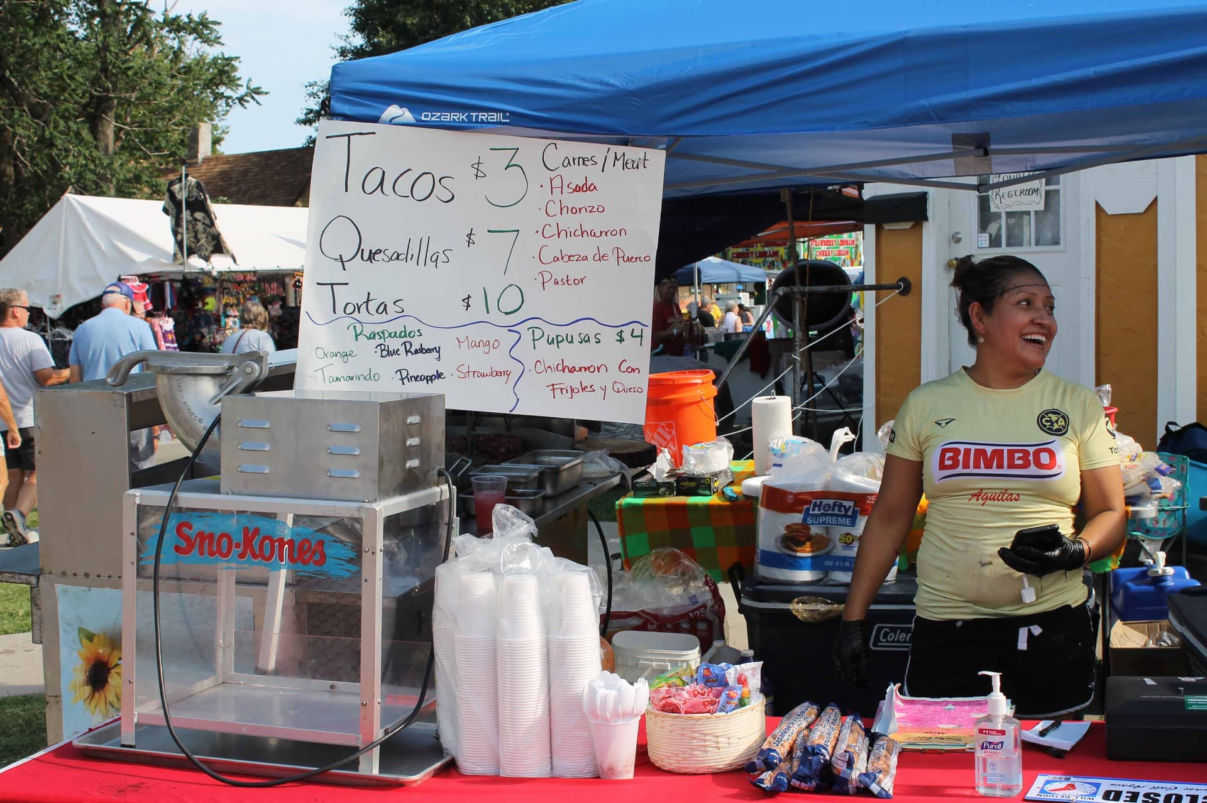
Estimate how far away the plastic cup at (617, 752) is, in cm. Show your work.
Edges: (614, 723), (614, 779)
Actual size ≈ 11.7 cm
Size in the image = 779 − 723 = 56 px
Focal length ≈ 1030 px
Distance from the camera = focal length × actual size / size in the image = 1030 × 11.7 / 56 = 215.2 cm
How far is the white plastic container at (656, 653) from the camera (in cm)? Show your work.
Edges: (613, 654), (701, 654)
Actual size ≈ 24.1 cm
Size in the image = 701 − 613 = 88 px
Distance from the camera = focal length × actual size / size in the image = 1030 × 24.1 / 88 = 282.1 cm
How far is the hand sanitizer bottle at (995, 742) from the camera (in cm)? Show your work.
Edges: (997, 672), (997, 796)
Actual size ≈ 23.7 cm
Size in the image = 796 − 672 = 124 px
Distance from the camera = focal length × actual size / size in the image = 1030 × 23.7 / 124 = 196.9 cm
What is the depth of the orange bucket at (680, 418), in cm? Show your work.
Edges: (677, 370), (677, 466)
Actual size ≈ 40.2 cm
Size in the image = 466 − 370 = 96 px
Distance from the camera = focal length × actual size / size in the image = 1030 × 40.2 / 96 = 431.3 cm
